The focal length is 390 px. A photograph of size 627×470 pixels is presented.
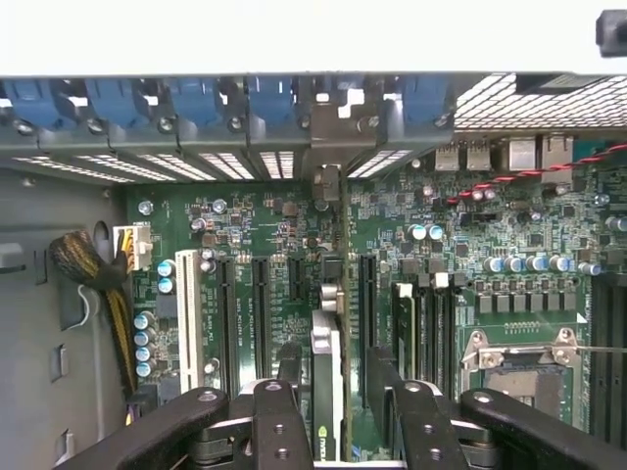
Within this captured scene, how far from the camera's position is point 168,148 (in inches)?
4.70

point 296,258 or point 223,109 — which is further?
point 296,258

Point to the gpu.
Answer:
(329, 391)

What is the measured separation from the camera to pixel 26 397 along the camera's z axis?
14.7 centimetres

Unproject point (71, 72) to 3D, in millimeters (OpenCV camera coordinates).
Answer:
(-46, -31, 72)

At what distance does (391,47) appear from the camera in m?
0.074

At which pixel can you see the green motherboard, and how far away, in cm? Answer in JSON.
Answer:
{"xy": [264, 225], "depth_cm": 22.6}

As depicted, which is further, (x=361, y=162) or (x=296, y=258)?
(x=296, y=258)

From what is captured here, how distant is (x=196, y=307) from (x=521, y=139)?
0.653 feet

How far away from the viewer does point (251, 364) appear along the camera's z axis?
0.752ft

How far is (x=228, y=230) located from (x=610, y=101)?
0.622 ft

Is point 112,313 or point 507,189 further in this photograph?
point 507,189

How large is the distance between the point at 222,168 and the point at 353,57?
106 millimetres

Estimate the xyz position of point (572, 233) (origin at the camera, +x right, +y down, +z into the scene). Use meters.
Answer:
(0.160, -0.004, 0.235)

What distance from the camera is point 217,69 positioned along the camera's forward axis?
73 mm

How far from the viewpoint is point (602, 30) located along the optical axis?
77 millimetres

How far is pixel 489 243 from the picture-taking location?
0.763 feet

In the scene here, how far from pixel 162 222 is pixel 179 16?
0.548 ft

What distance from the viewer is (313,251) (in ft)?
0.747
